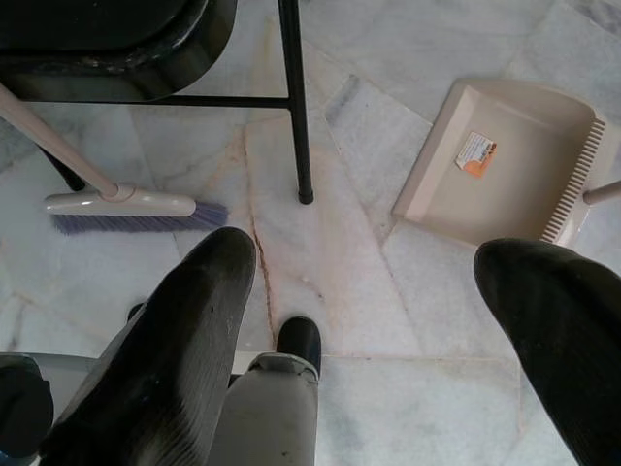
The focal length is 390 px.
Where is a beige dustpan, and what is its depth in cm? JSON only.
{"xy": [505, 165], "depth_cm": 62.5}
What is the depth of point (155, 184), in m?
0.690
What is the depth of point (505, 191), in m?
0.620
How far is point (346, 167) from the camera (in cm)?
66.4
